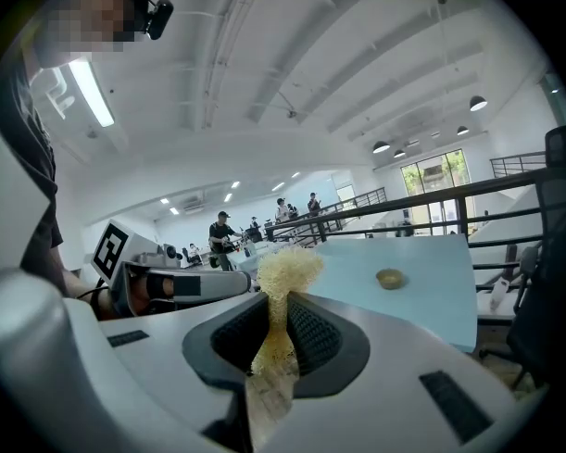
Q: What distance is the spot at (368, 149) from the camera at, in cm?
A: around 587.3 centimeters
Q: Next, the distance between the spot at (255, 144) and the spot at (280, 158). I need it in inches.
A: around 29.8 inches
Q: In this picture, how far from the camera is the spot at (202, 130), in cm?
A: around 229.7 centimeters
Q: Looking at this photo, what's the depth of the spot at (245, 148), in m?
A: around 2.918 meters
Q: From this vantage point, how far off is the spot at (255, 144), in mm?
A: around 3047 millimeters
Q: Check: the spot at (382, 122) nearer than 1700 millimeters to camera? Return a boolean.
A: false
